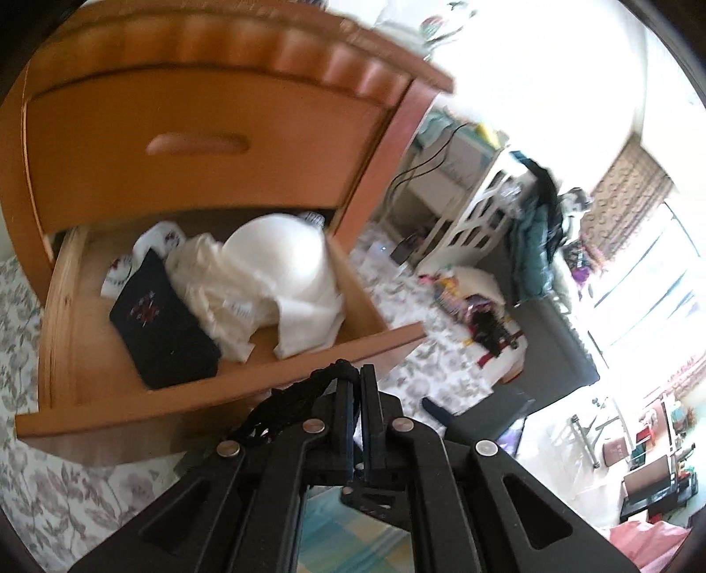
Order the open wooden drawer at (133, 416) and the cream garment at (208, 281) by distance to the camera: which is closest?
The open wooden drawer.
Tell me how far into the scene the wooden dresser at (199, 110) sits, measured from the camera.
155 mm.
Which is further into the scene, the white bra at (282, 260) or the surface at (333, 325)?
The surface at (333, 325).
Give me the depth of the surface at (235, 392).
152 mm.
